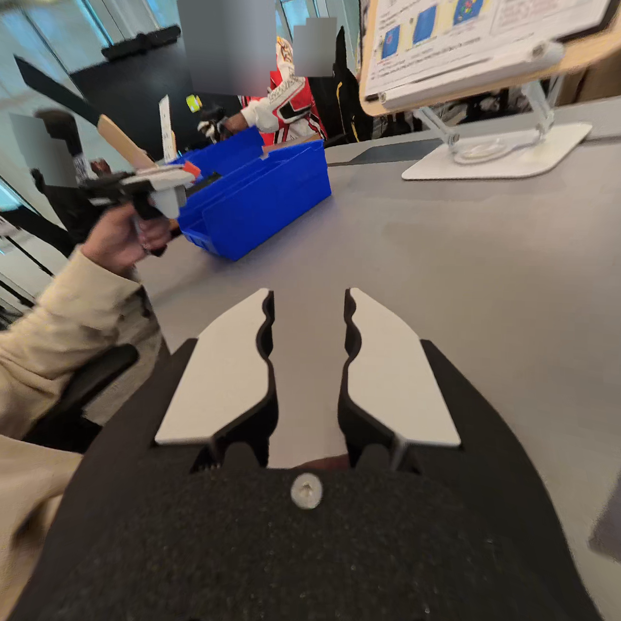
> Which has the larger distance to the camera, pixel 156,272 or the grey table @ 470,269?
Pixel 156,272.
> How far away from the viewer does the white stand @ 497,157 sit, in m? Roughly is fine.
0.41 meters.
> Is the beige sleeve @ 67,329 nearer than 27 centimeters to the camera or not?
No.
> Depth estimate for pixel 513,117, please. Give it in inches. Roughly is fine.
20 inches.
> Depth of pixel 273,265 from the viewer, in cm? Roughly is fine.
42 centimeters.
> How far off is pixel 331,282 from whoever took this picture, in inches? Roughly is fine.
13 inches.
